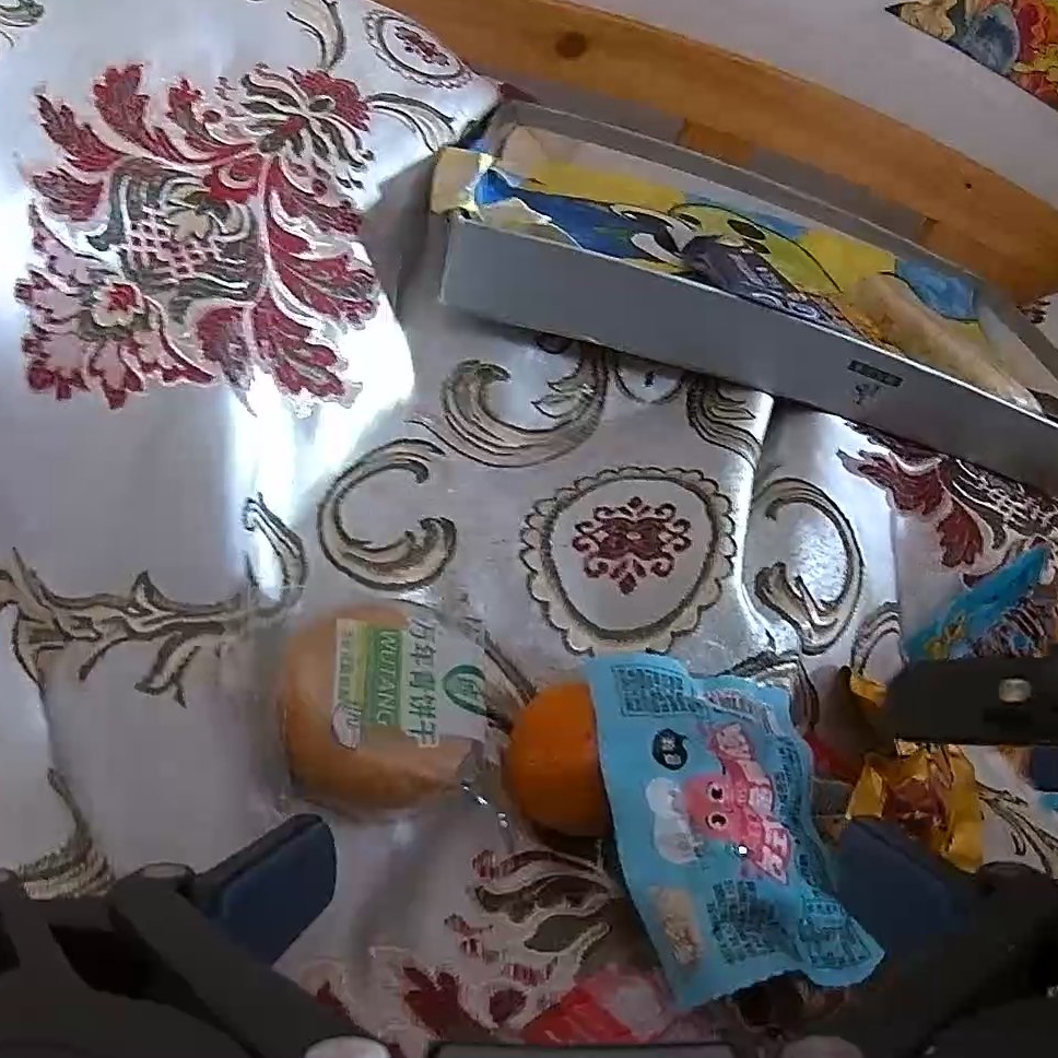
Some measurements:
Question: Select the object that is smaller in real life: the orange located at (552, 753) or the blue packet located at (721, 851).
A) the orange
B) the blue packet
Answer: A

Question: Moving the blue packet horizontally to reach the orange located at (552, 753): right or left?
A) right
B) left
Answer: B

